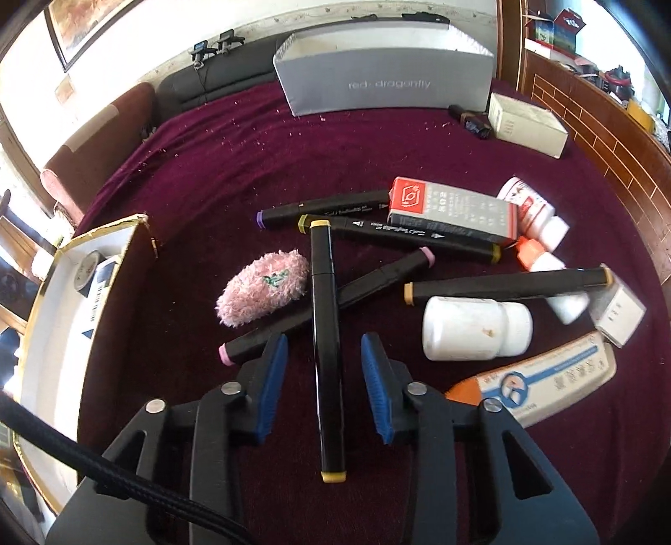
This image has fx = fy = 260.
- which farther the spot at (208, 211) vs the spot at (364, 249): the spot at (208, 211)
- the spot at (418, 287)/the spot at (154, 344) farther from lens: the spot at (154, 344)
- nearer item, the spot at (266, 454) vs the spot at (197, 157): the spot at (266, 454)
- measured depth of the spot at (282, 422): 5.1 inches
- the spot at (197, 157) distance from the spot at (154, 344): 11.1 inches
